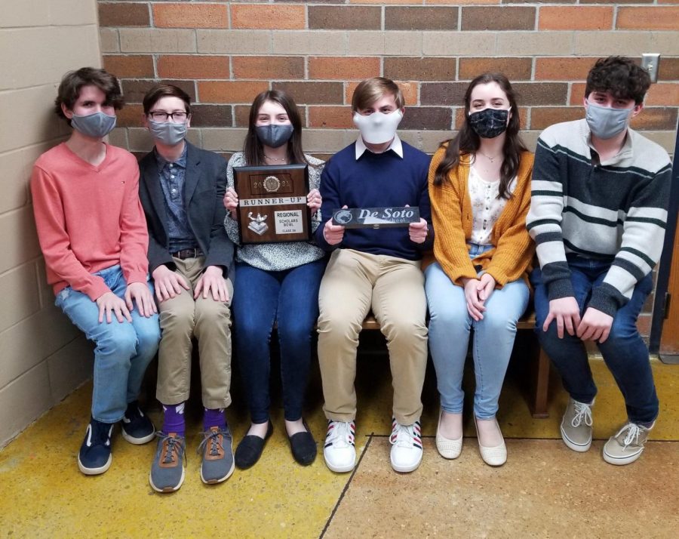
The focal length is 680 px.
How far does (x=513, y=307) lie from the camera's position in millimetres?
2338

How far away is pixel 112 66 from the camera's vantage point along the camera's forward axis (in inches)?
112

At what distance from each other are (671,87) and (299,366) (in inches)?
72.7

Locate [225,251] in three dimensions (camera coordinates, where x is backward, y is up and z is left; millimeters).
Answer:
(-2523, 68, 422)

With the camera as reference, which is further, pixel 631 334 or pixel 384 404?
pixel 384 404

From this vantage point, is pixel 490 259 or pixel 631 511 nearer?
pixel 631 511

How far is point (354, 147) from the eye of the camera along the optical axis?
2.62 meters

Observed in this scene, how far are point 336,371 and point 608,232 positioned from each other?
1.04 metres

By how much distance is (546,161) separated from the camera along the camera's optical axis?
235cm

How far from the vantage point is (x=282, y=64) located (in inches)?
110

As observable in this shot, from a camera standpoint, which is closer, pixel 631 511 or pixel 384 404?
pixel 631 511

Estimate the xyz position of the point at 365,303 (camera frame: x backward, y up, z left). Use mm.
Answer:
(-2414, -121, -92)

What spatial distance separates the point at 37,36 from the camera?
245cm

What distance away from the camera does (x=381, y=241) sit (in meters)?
2.58

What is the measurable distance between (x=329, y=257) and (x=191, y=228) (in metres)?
0.54

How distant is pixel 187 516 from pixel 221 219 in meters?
1.08

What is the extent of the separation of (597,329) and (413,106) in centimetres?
118

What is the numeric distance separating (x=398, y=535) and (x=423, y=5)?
6.42 feet

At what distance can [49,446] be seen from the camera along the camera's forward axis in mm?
2457

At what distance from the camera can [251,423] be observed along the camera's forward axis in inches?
98.0

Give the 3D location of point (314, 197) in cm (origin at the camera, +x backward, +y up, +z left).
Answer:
(-247, 26, 9)
